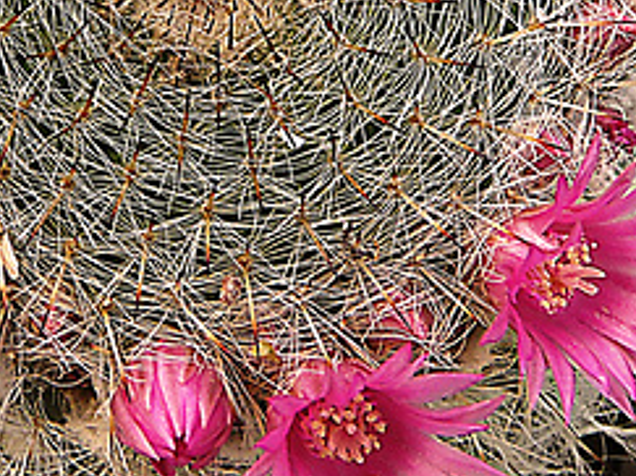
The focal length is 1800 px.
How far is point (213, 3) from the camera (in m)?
0.141
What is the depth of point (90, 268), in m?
0.139
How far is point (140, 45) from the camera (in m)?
0.140
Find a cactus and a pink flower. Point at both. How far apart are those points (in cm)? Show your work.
Cactus: at (192, 27), depth ≈ 14.0 cm
Pink flower: at (595, 286), depth ≈ 13.8 cm
Difference in the image plane ≈ 3.7 cm
Depth difference = 14.0 - 13.8 = 0.2 cm
Total distance = √(difference in the image plane² + depth difference²) = √(3.7² + 0.2²) = 3.7 cm
